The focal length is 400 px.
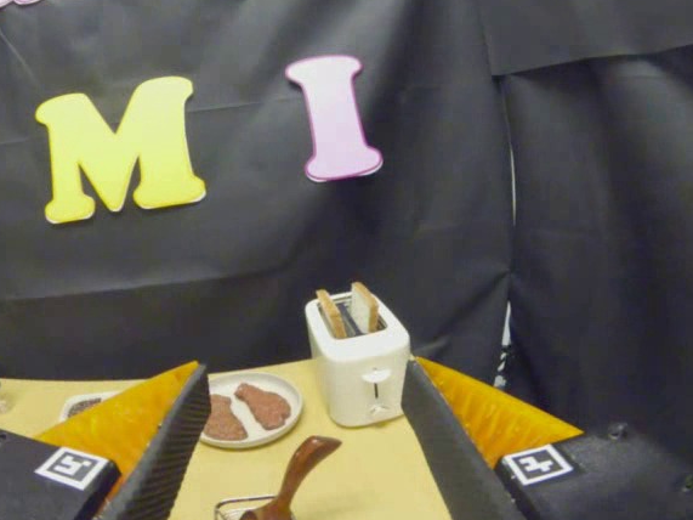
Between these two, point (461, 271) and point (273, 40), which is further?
point (461, 271)

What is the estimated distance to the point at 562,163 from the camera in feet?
2.667

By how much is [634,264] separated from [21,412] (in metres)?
1.299

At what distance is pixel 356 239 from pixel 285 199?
0.199 m

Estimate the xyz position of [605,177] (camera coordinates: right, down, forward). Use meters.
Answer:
(0.584, -0.183, 0.712)

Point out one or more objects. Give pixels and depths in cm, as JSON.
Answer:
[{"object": "brown wooden spoon", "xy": [283, 496], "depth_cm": 29.2}, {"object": "white toaster", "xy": [358, 368], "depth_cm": 52.3}]

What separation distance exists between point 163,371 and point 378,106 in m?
0.857

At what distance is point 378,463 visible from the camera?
47.6 centimetres

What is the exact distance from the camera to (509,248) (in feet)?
3.451

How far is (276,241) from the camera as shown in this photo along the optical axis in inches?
32.42

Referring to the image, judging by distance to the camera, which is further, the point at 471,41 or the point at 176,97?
the point at 471,41

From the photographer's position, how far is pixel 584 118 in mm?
716

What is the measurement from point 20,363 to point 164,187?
0.623m

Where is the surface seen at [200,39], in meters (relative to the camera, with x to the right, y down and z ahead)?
(-0.313, -0.550, 0.690)

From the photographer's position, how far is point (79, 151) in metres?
0.647

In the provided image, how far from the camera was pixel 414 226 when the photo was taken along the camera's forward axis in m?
0.955

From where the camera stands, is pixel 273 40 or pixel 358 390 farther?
pixel 273 40

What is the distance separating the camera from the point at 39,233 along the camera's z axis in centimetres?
63.9
